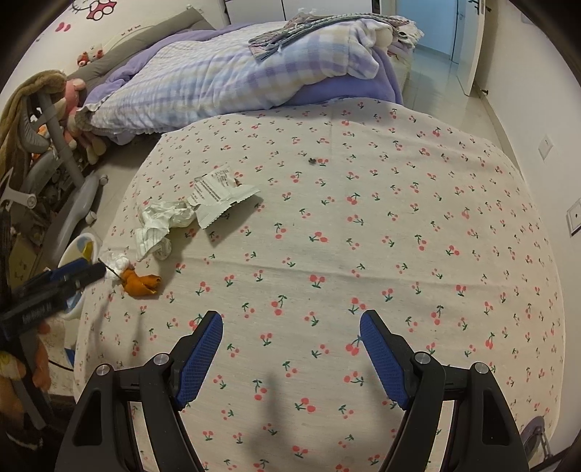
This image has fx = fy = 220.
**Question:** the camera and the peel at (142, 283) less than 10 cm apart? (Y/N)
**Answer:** N

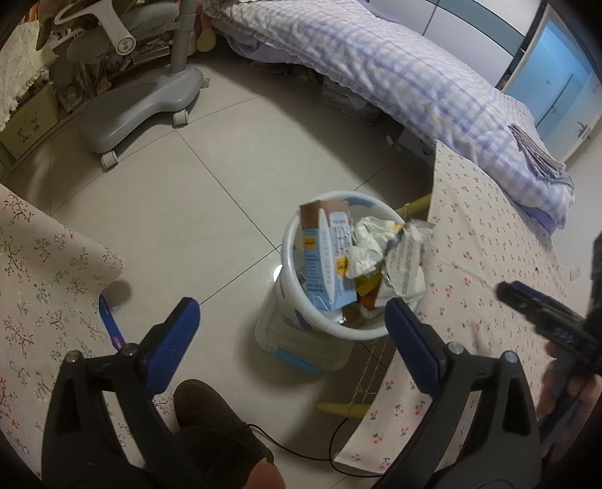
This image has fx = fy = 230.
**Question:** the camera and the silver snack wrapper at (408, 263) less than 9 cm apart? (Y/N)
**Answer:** N

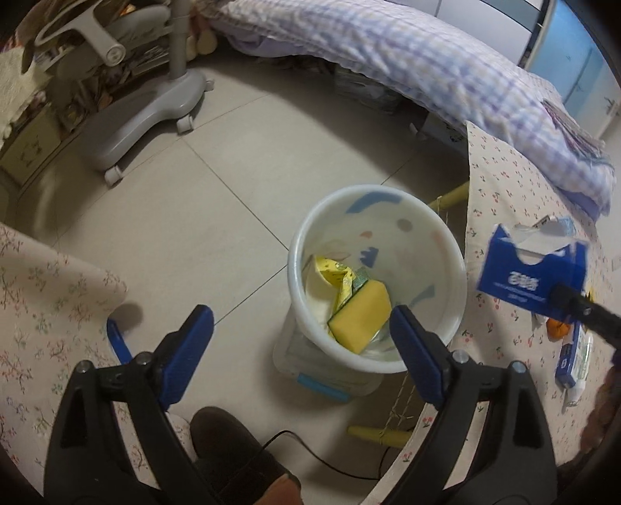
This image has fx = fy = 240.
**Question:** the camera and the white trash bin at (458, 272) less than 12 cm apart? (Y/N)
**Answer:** N

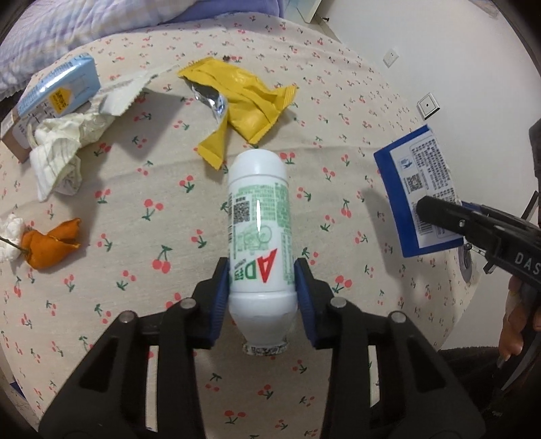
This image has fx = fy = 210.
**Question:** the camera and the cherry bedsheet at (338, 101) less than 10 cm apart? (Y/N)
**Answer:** N

